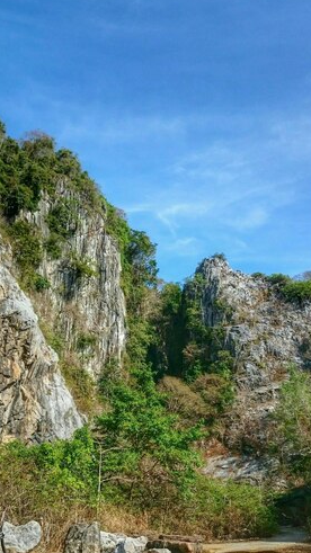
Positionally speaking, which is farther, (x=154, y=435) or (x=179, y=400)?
(x=179, y=400)

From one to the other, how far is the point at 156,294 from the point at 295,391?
67.3 feet

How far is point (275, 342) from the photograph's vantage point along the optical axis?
42.7 meters

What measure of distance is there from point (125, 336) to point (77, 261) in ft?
26.6

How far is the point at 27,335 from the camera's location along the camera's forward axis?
24.7m

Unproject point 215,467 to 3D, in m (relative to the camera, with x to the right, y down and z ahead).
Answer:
(3.56, 11.31, 34.76)

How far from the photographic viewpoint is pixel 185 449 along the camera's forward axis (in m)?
18.6

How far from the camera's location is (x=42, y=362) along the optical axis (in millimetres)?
26234

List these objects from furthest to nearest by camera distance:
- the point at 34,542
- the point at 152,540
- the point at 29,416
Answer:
the point at 29,416 → the point at 152,540 → the point at 34,542

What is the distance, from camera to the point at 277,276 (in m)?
47.3

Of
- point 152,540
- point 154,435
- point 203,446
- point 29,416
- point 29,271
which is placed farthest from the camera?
point 203,446

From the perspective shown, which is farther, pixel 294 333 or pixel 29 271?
pixel 294 333

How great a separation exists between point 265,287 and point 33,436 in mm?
27103

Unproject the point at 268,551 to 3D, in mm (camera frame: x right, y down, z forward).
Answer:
(2893, 7022, 14939)

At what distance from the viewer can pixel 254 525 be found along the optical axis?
19313 mm

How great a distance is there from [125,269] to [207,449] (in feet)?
48.2

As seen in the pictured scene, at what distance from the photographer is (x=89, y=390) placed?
33979mm

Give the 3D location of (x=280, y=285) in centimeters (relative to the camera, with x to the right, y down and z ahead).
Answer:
(980, 72, 4684)

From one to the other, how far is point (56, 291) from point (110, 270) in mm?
6151

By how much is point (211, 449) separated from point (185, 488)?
19.9 meters

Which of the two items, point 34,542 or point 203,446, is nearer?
point 34,542

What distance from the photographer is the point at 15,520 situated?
13548 millimetres

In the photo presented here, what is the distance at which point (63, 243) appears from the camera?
35275 mm
